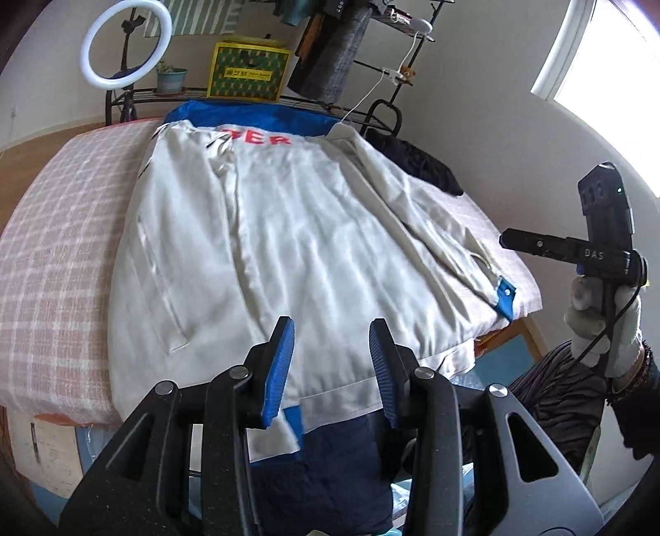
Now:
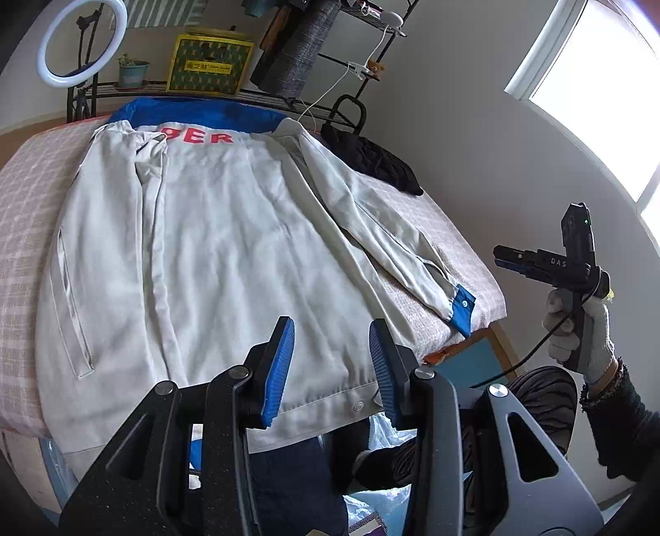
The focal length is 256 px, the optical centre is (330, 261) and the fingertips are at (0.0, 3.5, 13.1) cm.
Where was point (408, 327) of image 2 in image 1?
[464, 308]
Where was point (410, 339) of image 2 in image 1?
[467, 319]
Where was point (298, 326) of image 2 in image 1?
[375, 306]
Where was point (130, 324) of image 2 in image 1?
[229, 298]
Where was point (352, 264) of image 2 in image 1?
[415, 253]
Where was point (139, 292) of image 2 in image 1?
[232, 271]
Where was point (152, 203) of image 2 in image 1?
[232, 194]
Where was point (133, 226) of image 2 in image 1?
[218, 213]
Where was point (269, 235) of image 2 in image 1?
[342, 226]
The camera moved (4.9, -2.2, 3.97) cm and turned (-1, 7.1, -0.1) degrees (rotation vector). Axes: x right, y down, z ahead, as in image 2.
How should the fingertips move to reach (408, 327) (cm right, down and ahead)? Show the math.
In image 1: (464, 308)
Lens distortion: too large to triangulate
Depth ≈ 29.5 cm
Right of the camera ≈ 9.6 cm
Down from the camera ≈ 8.1 cm
Offset = (right, down, depth) - fingertips = (9.6, 8.1, 29.5) - (0.0, 3.5, 13.1) = (9.6, 4.6, 16.4) cm
If I closed now, would that point be between the fingertips? no
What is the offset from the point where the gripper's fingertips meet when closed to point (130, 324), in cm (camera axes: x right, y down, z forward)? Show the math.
In image 1: (229, 298)
Lens distortion: too large to triangulate
Depth ≈ 16.0 cm
Right of the camera ≈ -16.6 cm
Down from the camera ≈ 5.3 cm
Offset = (right, down, depth) - fingertips = (-16.6, 5.3, 16.0) - (0.0, 3.5, 13.1) = (-16.6, 1.8, 2.9) cm
If I closed now, would that point be between the fingertips? no
